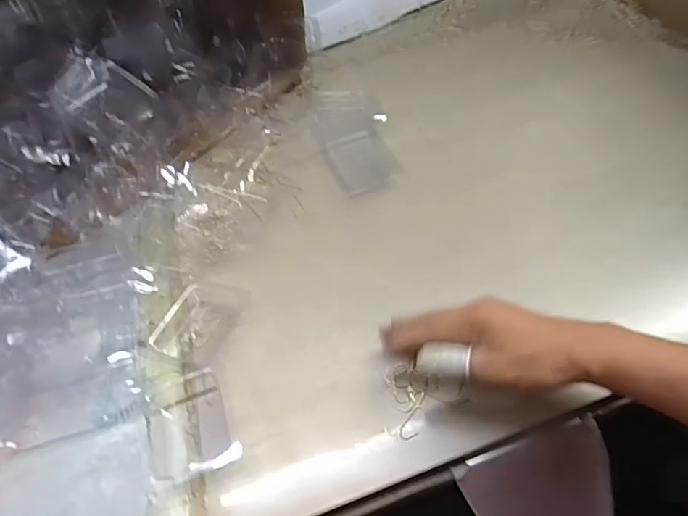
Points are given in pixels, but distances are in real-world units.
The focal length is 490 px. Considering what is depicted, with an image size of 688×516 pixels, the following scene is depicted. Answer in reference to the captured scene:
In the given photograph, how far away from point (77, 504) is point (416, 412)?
0.27 m

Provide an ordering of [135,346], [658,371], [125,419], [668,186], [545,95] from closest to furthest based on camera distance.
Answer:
1. [658,371]
2. [125,419]
3. [135,346]
4. [668,186]
5. [545,95]

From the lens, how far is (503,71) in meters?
0.68

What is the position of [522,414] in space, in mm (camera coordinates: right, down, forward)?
(135, 118, 361)

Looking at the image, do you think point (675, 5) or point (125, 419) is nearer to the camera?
point (125, 419)

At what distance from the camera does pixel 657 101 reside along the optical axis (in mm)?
570

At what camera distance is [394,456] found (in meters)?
0.38

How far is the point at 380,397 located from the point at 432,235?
0.618 ft

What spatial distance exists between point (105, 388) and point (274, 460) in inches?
6.82

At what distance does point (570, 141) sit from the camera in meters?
0.59

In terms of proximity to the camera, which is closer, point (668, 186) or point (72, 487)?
point (72, 487)

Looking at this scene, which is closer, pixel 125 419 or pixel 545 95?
pixel 125 419

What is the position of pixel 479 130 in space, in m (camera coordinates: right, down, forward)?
(0.179, -0.167, 0.632)

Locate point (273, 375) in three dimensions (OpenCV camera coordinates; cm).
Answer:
(-6.1, 10.3, 43.2)

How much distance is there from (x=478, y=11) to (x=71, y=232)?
0.70 meters

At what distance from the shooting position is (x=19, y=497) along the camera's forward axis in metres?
0.40

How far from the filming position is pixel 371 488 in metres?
0.36

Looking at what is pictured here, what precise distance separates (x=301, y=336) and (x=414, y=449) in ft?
0.47

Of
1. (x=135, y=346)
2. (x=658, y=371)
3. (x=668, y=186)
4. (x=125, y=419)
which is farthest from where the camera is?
(x=668, y=186)

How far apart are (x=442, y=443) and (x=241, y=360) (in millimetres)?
190

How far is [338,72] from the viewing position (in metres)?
0.75

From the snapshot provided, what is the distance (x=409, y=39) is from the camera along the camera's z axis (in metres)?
0.78

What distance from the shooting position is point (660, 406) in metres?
0.30
